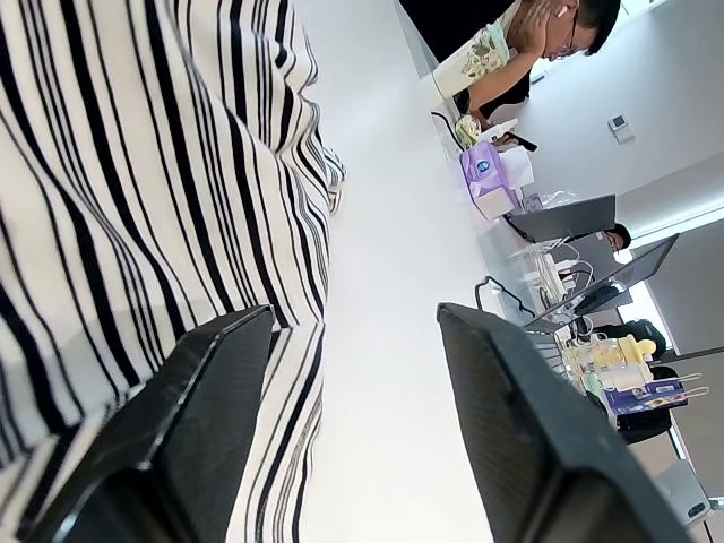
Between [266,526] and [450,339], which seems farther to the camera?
[266,526]

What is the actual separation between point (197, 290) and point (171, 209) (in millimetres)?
37

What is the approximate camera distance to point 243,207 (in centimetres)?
17.8

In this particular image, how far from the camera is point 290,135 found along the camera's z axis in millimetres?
230

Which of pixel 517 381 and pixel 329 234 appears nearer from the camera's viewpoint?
pixel 517 381

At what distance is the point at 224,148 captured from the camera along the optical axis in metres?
0.175

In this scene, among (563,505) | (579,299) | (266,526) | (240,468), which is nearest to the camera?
(563,505)

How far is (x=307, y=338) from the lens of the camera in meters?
0.186

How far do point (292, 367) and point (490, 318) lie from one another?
116 millimetres

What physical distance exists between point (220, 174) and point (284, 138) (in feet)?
0.232

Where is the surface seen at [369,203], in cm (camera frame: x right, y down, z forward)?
(0.8, -8.3, 32.1)

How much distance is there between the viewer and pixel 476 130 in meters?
0.819

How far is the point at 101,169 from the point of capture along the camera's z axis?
12.8cm

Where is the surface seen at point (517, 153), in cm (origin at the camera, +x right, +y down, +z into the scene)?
(31.8, -28.1, 69.7)

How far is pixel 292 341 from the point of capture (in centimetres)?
17.7

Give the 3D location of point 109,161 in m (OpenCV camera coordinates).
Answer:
(-0.096, -0.050, 0.131)

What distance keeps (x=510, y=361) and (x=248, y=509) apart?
0.394 ft

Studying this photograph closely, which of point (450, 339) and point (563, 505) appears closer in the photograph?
point (563, 505)

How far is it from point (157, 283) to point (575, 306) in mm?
647

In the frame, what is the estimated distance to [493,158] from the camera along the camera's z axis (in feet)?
2.231

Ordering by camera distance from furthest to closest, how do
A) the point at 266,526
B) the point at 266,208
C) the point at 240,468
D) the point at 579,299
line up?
the point at 579,299
the point at 266,208
the point at 266,526
the point at 240,468

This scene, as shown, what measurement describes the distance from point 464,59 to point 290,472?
861 millimetres

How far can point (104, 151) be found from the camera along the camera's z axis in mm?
131
